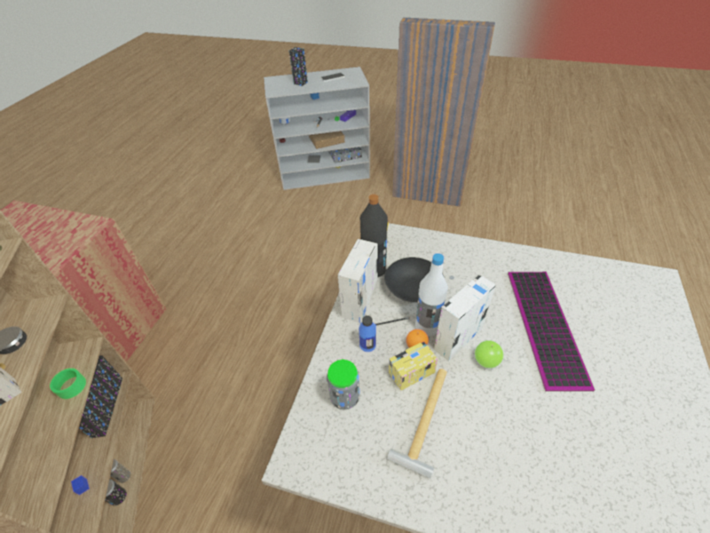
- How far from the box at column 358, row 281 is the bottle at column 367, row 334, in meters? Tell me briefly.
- ~0.15 m
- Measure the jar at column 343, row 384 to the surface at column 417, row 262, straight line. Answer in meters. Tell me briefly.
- It's about 0.56 m.
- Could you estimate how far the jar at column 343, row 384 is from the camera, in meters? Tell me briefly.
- About 1.02 m from the camera.
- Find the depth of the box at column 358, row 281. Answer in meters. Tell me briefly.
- Depth: 1.16 m.
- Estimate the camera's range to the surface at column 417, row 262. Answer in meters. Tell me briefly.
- Its depth is about 1.43 m.
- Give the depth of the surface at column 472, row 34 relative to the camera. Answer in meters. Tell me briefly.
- Roughly 2.13 m from the viewpoint.
